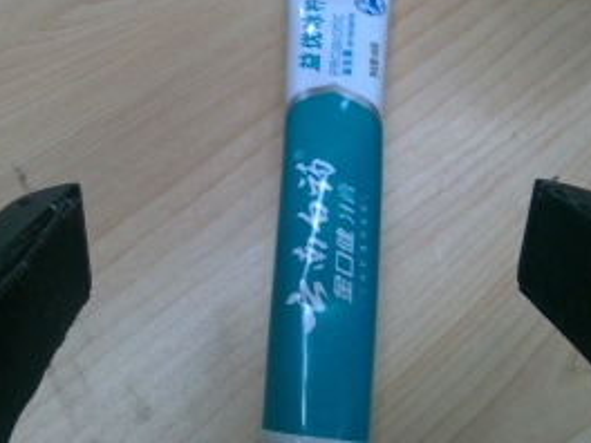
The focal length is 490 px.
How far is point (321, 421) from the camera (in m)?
0.125
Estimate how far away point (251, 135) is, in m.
0.190
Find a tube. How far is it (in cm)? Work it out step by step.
Pixel: (332, 231)
Endpoints: (280, 204), (378, 209)
Apparent span = √((378 - 280)² + (209 - 204)²) = 98 px
Real span ≈ 3.1 cm
Distance = focal length × real span / apparent span = 490 × 3.1 / 98 = 15.5 cm
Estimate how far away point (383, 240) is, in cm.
16.8
